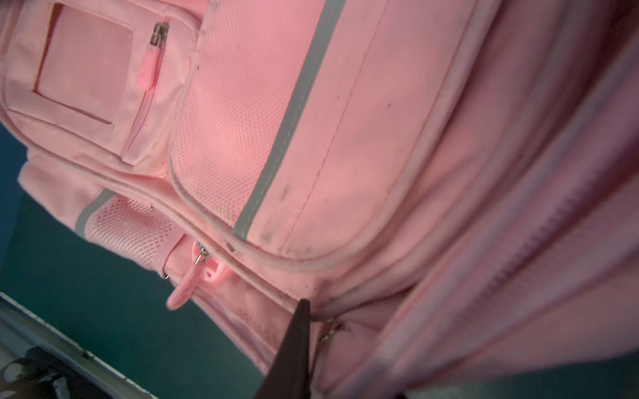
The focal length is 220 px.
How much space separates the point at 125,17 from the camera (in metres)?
0.16

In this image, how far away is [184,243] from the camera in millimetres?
151

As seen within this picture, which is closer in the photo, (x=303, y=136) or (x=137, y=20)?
(x=303, y=136)

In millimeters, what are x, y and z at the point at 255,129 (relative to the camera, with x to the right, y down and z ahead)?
(-31, -29, 110)

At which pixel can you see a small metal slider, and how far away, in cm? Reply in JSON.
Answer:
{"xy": [333, 329], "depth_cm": 9.1}

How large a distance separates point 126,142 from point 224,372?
227 mm

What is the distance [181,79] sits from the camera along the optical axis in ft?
0.49

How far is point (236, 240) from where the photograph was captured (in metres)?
0.11

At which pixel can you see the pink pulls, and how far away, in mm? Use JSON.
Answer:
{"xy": [186, 289], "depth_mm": 142}

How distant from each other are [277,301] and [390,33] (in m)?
0.12

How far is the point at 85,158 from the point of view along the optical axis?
16.9cm

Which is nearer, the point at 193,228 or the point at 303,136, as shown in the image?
the point at 303,136

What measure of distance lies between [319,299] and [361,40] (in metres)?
0.10

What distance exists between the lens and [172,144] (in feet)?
0.45

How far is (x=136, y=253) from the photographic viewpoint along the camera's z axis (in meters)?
0.15

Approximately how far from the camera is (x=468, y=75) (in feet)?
0.24

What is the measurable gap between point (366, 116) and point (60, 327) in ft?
1.68

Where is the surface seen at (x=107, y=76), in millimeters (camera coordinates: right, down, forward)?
(-162, -82, 171)

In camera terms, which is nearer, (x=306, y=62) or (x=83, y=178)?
(x=306, y=62)
